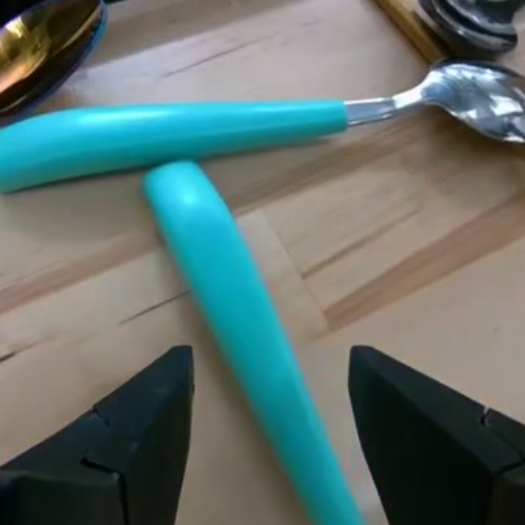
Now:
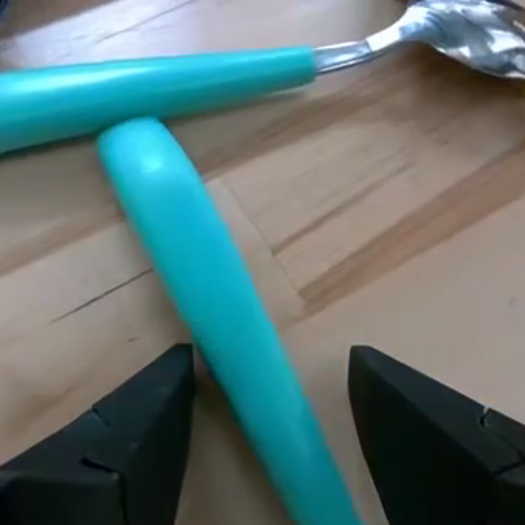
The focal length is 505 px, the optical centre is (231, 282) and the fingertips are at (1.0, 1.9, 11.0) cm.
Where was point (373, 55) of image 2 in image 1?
[396, 112]
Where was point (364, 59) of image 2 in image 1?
[388, 116]
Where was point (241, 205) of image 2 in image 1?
[278, 235]
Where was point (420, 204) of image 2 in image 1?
[427, 243]
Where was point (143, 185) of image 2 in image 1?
[180, 217]
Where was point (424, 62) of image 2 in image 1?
[438, 120]
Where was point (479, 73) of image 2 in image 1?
[483, 136]
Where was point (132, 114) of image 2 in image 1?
[182, 153]
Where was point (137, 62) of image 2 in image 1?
[191, 106]
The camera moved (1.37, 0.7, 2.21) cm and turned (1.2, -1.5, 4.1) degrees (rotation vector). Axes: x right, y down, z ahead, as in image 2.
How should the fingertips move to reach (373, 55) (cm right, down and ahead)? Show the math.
In image 1: (396, 112)
Lens distortion: small
Corrected for the turn = (396, 112) rotated by (-1.2, 1.5, -4.1) degrees = (397, 110)
Disparity in y = 110 - 55 = 55 px
Pixels from centre = 110 - 282 = -172 px
Depth = (focal length * move down - pixels from centre * move ahead) / disparity = (505 * 0.7 - (-172) * 2.21) / 55 = (353.5 - (-380.12)) / 55 = 733.62 / 55 = 13.3 cm
Right of the camera = (x - centre x) * depth / focal length = (373 - 231) * 13.3 / 505 = 3.7 cm
Down from the camera = (y - centre y) * depth / focal length = (55 - 282) * 13.3 / 505 = -6.0 cm
Offset = (right, down, depth) - fingertips = (3.7, -6.0, 13.3) - (1.0, 1.9, 11.0) = (2.7, -7.9, 2.3) cm
Between the fingers? no
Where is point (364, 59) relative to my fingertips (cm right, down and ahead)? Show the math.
In image 1: (388, 116)
Lens distortion: small
Corrected for the turn = (388, 116) rotated by (-1.2, 1.5, -4.1) degrees = (390, 115)
Disparity in y = 115 - 59 = 56 px
Pixels from centre = 115 - 282 = -167 px
Depth = (focal length * move down - pixels from centre * move ahead) / disparity = (505 * 0.7 - (-167) * 2.21) / 56 = (353.5 - (-369.07)) / 56 = 722.57 / 56 = 12.9 cm
Right of the camera = (x - centre x) * depth / focal length = (364 - 231) * 12.9 / 505 = 3.4 cm
Down from the camera = (y - centre y) * depth / focal length = (59 - 282) * 12.9 / 505 = -5.7 cm
Offset = (right, down, depth) - fingertips = (3.4, -5.7, 12.9) - (1.0, 1.9, 11.0) = (2.4, -7.6, 1.9) cm
Between the fingers? no
